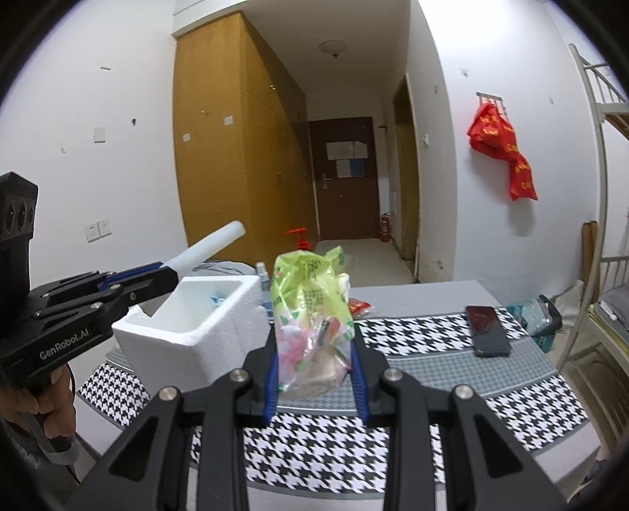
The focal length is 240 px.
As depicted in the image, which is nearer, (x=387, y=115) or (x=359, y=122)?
(x=387, y=115)

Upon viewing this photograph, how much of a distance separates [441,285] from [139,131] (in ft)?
5.808

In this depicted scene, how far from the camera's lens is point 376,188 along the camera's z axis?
12.053ft

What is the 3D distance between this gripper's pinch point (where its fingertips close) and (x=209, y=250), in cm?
11.1

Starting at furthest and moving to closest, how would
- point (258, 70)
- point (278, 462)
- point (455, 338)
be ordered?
point (258, 70) > point (455, 338) > point (278, 462)

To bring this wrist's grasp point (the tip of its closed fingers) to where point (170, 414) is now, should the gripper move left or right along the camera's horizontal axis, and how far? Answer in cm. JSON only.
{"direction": "left", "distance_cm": 4.7}

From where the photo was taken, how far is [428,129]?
1.424 meters

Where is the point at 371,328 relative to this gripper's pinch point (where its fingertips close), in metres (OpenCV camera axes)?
(0.113, 0.085, 0.339)

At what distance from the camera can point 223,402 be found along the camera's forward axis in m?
0.064

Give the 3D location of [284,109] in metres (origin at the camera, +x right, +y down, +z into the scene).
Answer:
(-0.333, -1.705, 2.180)

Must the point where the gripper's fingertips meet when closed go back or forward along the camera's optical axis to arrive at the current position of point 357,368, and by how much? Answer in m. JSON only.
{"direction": "back", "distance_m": 0.042}

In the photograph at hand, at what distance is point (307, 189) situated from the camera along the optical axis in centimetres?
332.5

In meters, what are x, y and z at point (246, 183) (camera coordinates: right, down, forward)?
(-0.439, -0.537, 1.436)

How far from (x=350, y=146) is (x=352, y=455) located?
12.996 feet

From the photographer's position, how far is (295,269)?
12.0cm

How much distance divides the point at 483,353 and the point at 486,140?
1205 millimetres

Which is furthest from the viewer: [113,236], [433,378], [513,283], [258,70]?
[258,70]

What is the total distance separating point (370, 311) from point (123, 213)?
1.377 meters

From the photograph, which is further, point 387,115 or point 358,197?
point 358,197

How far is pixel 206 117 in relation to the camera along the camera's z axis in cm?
129.3

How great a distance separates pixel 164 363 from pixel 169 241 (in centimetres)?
151.5

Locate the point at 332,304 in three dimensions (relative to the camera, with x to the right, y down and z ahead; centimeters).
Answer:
(0.8, 1.8, 11.4)

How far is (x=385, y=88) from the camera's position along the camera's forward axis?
2.501m

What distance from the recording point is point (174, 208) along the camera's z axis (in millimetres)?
1491

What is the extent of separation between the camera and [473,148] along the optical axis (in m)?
1.035

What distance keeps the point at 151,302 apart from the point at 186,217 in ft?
5.603

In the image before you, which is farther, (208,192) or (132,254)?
(208,192)
